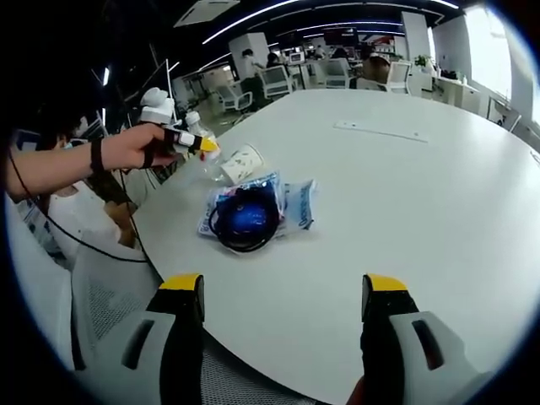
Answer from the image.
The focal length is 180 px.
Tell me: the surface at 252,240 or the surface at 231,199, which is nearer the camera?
The surface at 252,240
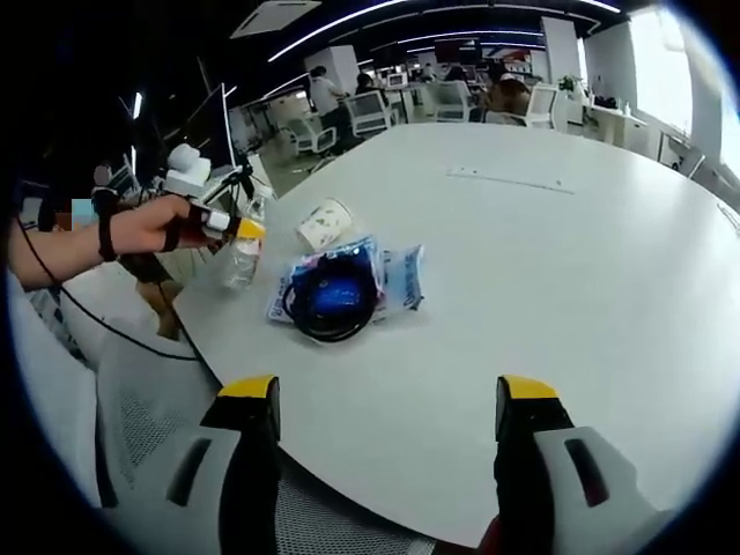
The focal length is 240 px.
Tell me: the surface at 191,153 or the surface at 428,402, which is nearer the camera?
The surface at 428,402
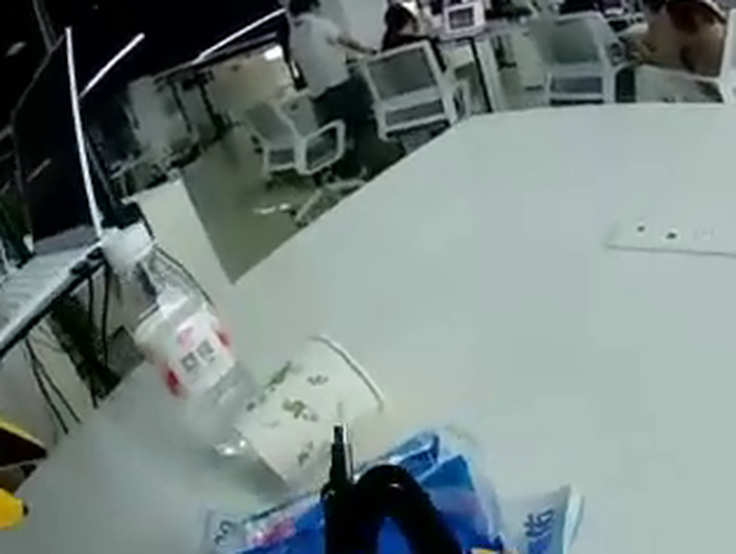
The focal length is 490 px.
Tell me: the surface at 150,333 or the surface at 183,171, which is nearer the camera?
The surface at 150,333
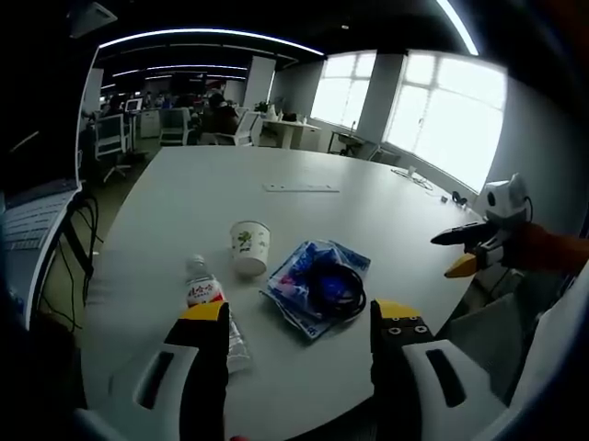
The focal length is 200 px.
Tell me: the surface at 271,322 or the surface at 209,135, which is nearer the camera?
The surface at 271,322
